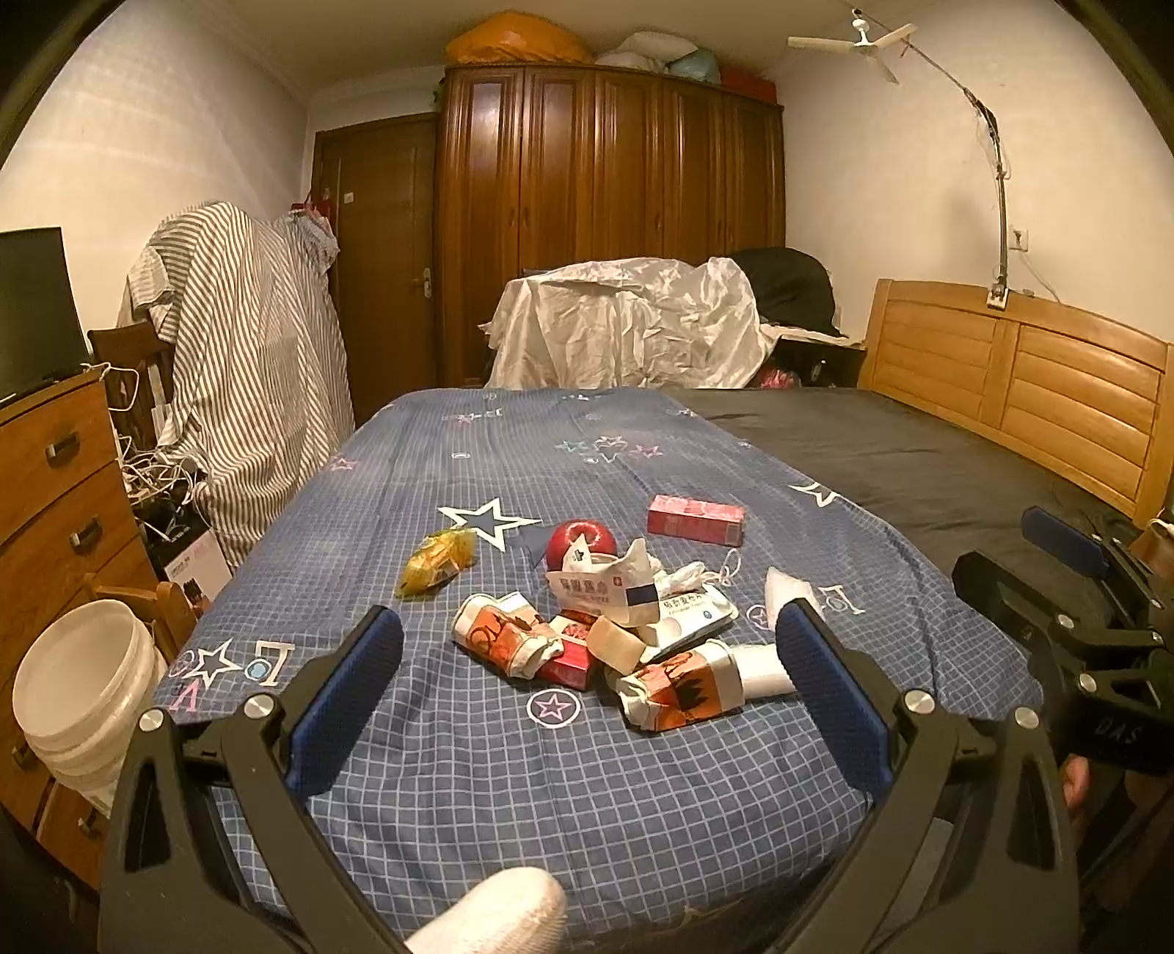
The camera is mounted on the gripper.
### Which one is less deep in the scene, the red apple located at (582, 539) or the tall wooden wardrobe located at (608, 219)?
red apple

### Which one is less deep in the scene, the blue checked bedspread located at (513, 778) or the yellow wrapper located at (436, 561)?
blue checked bedspread

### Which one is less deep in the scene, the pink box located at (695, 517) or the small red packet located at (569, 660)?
small red packet

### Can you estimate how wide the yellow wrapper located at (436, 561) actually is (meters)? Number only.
0.050

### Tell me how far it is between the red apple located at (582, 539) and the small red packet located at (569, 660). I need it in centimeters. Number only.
13.4

